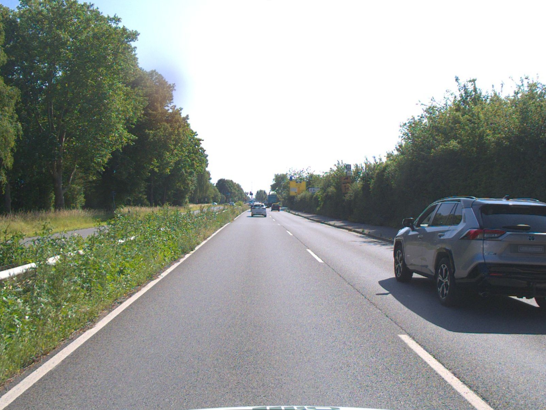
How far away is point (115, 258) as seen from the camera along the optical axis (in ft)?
29.4

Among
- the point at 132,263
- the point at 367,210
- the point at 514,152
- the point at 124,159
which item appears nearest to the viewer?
the point at 132,263

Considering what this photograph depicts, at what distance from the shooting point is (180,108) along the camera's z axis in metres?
63.8

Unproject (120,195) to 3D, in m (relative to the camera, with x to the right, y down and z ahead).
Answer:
(-16.01, -0.95, 57.71)

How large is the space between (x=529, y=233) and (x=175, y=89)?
208ft

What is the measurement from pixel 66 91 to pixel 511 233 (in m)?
49.4

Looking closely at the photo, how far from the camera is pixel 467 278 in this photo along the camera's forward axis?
316 inches

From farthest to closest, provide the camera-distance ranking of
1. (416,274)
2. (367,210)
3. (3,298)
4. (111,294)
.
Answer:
(367,210), (416,274), (111,294), (3,298)

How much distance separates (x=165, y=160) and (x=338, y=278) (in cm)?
4675

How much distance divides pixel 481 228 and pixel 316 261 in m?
7.08

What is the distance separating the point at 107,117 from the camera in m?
41.6

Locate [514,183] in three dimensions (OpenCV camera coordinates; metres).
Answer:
(8.10, -0.68, 18.56)

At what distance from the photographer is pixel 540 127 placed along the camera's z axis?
17202mm

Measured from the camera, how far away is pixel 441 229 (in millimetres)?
9165

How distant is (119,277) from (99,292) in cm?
121

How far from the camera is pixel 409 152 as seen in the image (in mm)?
30023

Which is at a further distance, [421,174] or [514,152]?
[421,174]

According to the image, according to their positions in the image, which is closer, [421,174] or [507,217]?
[507,217]

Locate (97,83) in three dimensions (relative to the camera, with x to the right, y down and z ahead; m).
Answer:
(-13.37, -8.77, 41.76)

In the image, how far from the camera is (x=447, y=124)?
25.8 meters

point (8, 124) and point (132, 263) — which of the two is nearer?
point (132, 263)

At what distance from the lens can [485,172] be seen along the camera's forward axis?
21.2m

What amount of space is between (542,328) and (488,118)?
13411 millimetres
